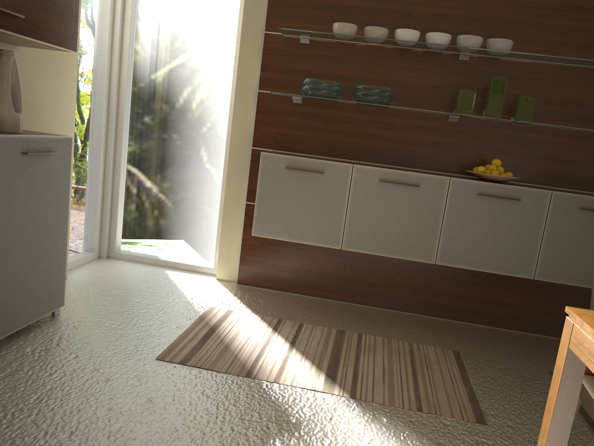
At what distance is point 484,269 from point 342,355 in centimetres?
112

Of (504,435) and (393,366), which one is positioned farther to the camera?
(393,366)

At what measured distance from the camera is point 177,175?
13.2ft

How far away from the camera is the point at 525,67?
11.1 ft

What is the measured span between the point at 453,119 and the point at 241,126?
1.50 meters

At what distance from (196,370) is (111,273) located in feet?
5.28

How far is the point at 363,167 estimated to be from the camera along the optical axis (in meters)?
3.31

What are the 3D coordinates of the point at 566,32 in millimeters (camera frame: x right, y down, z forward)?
(1744, -1230, 3330)

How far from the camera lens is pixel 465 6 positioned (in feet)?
11.1

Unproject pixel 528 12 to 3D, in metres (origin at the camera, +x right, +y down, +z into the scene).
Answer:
(1.50, -1.37, 3.35)

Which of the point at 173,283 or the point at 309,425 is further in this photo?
the point at 173,283

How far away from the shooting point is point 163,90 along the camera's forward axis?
3.95 metres

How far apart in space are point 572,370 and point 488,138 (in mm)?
2308

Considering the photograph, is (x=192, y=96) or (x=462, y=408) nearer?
(x=462, y=408)

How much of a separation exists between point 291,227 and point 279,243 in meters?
0.42

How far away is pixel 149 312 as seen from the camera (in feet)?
10.4

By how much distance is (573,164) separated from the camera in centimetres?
344

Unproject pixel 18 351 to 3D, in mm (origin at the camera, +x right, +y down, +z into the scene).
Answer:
(-1336, 614, 2471)

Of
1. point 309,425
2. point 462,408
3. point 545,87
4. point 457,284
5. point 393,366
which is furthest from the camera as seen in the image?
point 457,284

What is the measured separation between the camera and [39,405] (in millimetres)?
2051

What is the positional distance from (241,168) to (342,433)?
2211 millimetres

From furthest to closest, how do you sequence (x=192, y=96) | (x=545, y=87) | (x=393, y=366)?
1. (x=192, y=96)
2. (x=545, y=87)
3. (x=393, y=366)

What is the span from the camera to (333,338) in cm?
311
